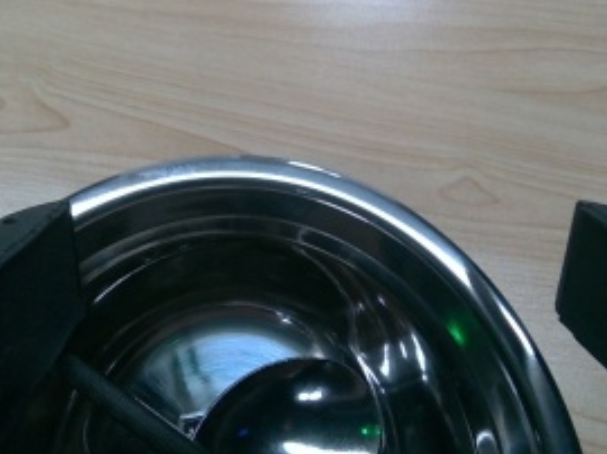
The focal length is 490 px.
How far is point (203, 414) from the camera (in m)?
0.13
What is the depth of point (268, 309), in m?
0.14
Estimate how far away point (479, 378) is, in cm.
10.8
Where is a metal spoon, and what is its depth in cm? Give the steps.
Location: (300, 412)
Edge pixels: (210, 409), (378, 409)
Size in pixels = 378 - 210 = 168 px
True size ≈ 4.4 cm
Distance from the camera = focal length * true size / size in pixels = 490 * 4.4 / 168 = 12.8 cm
